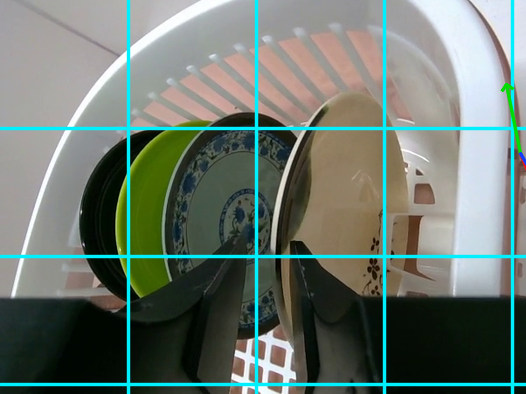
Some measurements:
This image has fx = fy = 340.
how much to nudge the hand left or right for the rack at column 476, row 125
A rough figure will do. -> 6 centimeters right
